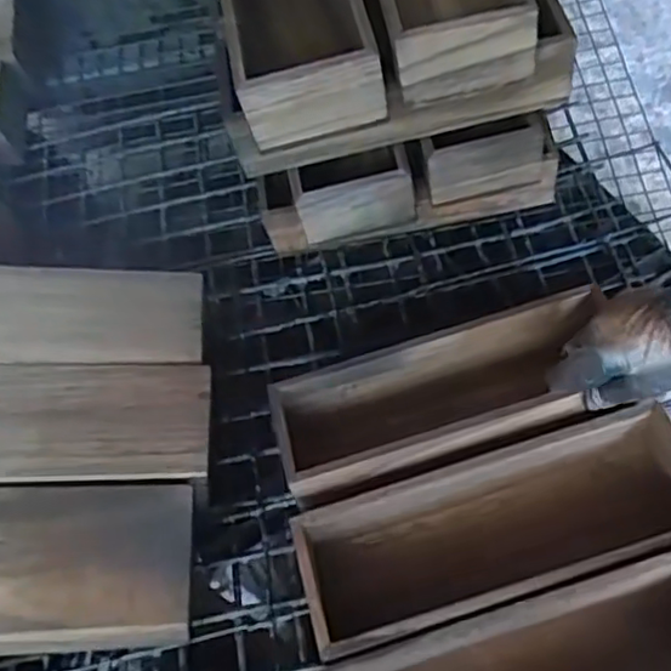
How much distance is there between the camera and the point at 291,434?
0.606 metres

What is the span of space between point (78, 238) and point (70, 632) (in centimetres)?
43.3

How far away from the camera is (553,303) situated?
0.592 meters

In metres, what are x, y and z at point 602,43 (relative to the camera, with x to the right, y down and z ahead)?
(0.535, -0.584, 1.468)

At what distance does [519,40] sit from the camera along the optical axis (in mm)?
514

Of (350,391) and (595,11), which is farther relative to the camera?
(595,11)

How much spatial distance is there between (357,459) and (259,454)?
0.144 m

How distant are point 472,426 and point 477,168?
9.05 inches

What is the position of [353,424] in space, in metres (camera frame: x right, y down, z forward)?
(0.016, 0.074, 0.617)

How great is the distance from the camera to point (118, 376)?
0.606 m

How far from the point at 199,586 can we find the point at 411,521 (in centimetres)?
19.9

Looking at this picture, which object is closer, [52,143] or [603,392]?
[603,392]

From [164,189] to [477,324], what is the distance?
0.410 m

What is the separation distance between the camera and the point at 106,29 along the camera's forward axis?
3.210ft

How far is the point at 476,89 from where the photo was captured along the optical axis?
548 millimetres

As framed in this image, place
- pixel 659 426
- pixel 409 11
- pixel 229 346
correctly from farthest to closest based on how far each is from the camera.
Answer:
1. pixel 229 346
2. pixel 409 11
3. pixel 659 426

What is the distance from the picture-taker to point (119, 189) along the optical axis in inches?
33.18

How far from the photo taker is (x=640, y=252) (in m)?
0.701

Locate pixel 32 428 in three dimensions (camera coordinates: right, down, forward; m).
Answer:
(-0.223, 0.070, 0.566)

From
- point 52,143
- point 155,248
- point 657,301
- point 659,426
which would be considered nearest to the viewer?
point 657,301

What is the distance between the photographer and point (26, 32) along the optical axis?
0.933 meters

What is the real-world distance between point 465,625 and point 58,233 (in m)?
0.576

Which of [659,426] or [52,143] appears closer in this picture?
[659,426]
